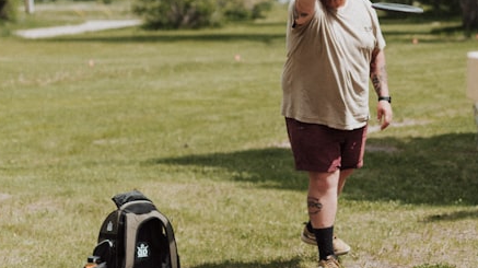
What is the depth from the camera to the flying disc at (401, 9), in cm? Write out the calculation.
Edges: (372, 5), (424, 10)
True size across the view ≈ 31.8 cm
Apparent size = sqrt((424 - 372)^2 + (10 - 5)^2) = 52 px
Focal length ≈ 1050 px
Distance from the camera = focal length * true size / apparent size = 1050 * 31.8 / 52 = 642.1 cm
